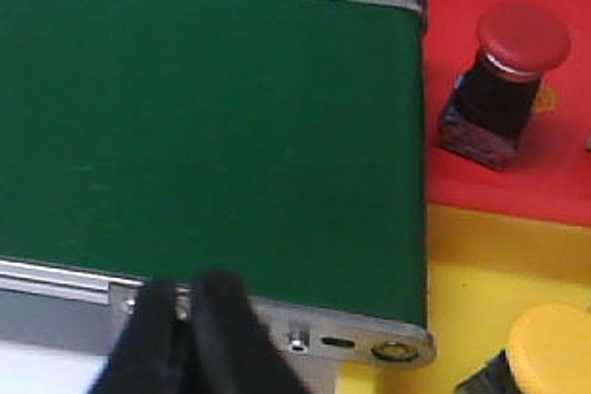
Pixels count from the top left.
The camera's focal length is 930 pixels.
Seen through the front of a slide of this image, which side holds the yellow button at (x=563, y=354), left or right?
right
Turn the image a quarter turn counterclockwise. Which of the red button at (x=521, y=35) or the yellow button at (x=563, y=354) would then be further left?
the red button
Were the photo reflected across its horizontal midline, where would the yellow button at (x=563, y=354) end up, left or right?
right
